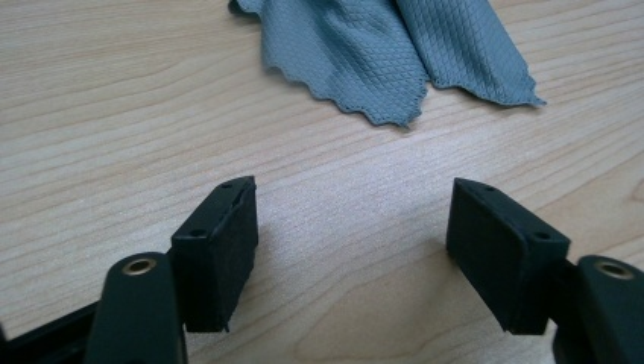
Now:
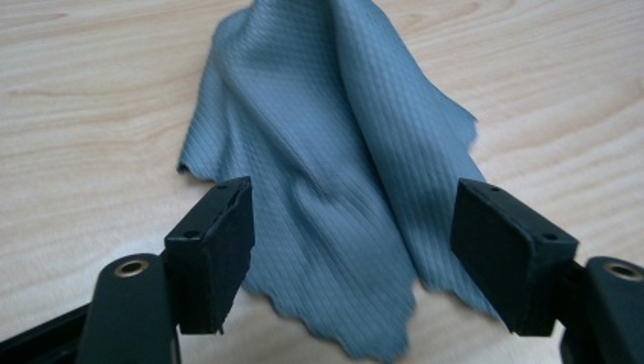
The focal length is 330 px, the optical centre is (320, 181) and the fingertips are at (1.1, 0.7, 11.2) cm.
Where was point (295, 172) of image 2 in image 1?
[327, 3]
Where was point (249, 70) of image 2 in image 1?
out of view
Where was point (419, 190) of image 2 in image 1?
[431, 5]
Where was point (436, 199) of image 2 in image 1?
[446, 12]
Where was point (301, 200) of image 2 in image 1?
[331, 23]
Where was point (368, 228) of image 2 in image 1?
[387, 40]
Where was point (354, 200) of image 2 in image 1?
[375, 24]
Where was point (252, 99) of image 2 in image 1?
out of view
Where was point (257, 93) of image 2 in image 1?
out of view
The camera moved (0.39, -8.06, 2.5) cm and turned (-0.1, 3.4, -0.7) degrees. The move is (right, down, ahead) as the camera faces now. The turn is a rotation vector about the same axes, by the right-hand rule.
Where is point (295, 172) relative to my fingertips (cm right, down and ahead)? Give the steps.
Match in image 1: (327, 3)
Lens distortion: small
Without the rotation = (327, 3) rotated by (0.1, -3.4, 0.7) degrees = (310, 2)
Disparity in y = 2 - 172 = -170 px
Pixels from centre = 2 - 181 = -179 px
Depth = (focal length × move down - pixels from centre × move ahead) / disparity = (330 × (-8.06) - (-179) × 2.5) / (-170) = (-2659.8 - (-447.5)) / (-170) = -2212.3 / (-170) = 13.0 cm
Right of the camera = (x - centre x) × depth / focal length = (295 - 320) × 13.0 / 330 = -1.0 cm
Down from the camera = (y - centre y) × depth / focal length = (172 - 181) × 13.0 / 330 = -0.4 cm
Offset = (right, down, depth) - fingertips = (-1.0, -0.4, 13.0) - (1.1, 0.7, 11.2) = (-2.1, -1.1, 1.8) cm
Would the fingertips close on that exact spot? no
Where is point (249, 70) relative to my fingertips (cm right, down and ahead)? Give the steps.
Match in image 1: out of view, so can't triangulate
Depth by eye ≈ 14.7 cm
Right of the camera = (x - centre x) × depth / focal length = (249 - 320) × 14.7 / 330 = -3.2 cm
Down from the camera = (y - centre y) × depth / focal length = (70 - 181) × 14.7 / 330 = -4.9 cm
Offset = (right, down, depth) - fingertips = (-3.2, -4.9, 14.7) - (1.1, 0.7, 11.2) = (-4.3, -5.6, 3.5) cm
Would the fingertips close on that exact spot? no
